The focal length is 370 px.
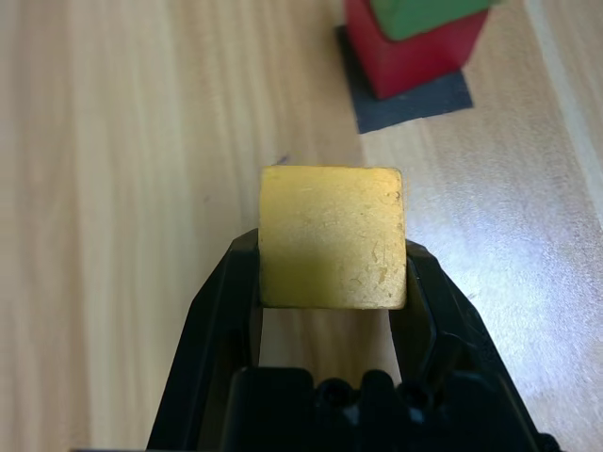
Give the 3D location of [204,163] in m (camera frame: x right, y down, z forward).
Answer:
(-0.046, -0.031, 0.176)

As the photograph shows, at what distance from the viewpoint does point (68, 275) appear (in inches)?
7.06

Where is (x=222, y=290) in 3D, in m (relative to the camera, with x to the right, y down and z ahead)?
(-0.019, 0.015, 0.089)

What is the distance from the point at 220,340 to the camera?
0.08 meters

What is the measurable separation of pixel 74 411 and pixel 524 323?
0.632 feet

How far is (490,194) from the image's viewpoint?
149 millimetres

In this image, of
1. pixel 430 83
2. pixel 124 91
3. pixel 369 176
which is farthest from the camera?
pixel 124 91

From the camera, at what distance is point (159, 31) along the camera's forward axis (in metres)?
0.20

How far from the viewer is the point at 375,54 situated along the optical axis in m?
0.14

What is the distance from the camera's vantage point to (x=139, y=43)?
196 millimetres

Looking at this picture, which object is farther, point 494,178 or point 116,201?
point 116,201

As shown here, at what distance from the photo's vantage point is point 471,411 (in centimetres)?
6.2

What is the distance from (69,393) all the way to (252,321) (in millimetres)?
135

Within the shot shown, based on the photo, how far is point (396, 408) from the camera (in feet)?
0.20

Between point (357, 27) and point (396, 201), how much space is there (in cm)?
9.0

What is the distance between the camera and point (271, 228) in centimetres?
10.4

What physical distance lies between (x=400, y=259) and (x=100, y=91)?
0.18 metres

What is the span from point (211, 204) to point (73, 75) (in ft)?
0.37

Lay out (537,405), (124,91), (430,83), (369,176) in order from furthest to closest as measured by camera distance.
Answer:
(124,91) → (430,83) → (537,405) → (369,176)

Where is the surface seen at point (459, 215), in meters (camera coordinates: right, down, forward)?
(0.063, -0.005, 0.150)

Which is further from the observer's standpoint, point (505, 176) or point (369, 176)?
point (505, 176)

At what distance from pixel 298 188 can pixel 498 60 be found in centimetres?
11.7

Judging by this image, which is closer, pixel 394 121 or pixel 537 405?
pixel 537 405
